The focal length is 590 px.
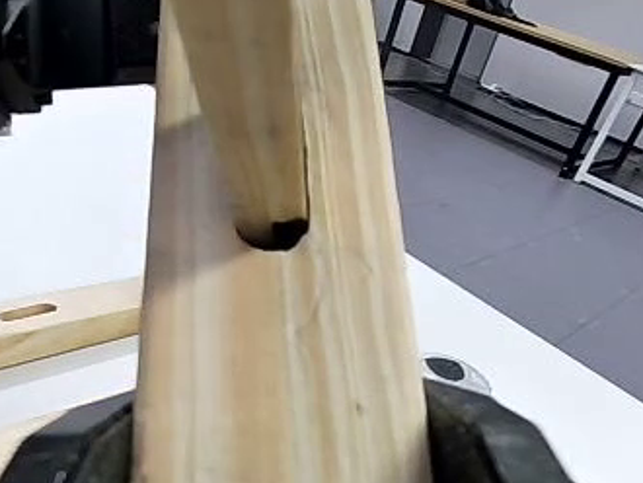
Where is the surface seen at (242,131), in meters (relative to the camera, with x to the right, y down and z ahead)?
(-0.010, -0.013, 0.074)

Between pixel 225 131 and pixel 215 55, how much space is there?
0.035ft

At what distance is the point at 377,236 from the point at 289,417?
1.30 inches

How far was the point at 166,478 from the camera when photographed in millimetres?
73

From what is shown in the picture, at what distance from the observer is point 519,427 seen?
2.73 inches

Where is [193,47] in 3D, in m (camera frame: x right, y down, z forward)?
(-0.013, -0.020, 0.064)

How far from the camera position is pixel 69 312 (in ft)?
1.05

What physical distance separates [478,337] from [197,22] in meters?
0.39

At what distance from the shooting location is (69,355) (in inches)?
12.36

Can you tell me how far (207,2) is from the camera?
2.38 inches

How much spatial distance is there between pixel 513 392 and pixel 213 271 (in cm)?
33.2

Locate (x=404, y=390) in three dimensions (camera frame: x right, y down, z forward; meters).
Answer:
(0.012, 0.021, 0.082)

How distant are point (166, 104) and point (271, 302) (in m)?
0.04

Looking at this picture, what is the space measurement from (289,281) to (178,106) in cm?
4.1

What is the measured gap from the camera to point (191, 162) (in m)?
0.10

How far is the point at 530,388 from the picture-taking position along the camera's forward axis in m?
0.39

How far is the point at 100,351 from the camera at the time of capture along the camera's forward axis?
12.64 inches

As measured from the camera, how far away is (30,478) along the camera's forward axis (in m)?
0.06
